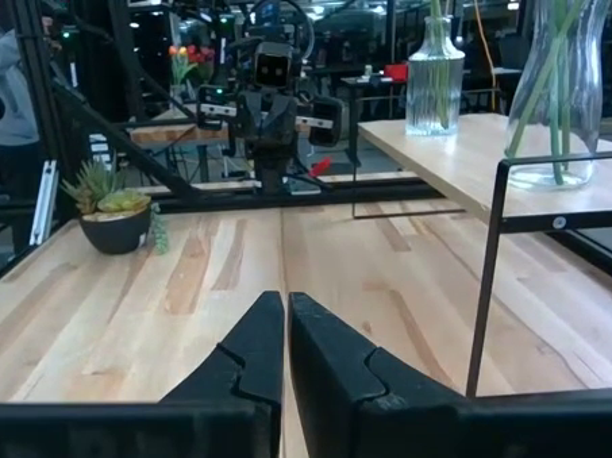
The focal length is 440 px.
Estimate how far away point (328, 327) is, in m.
0.08
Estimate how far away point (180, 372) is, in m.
0.37
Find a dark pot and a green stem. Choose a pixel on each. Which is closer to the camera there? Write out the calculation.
Dark pot: at (114, 235), depth ≈ 59.1 cm
Green stem: at (546, 68), depth ≈ 28.7 cm
Comparison: 28.7 < 59.1
Closer to the camera: green stem
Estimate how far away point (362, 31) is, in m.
4.13
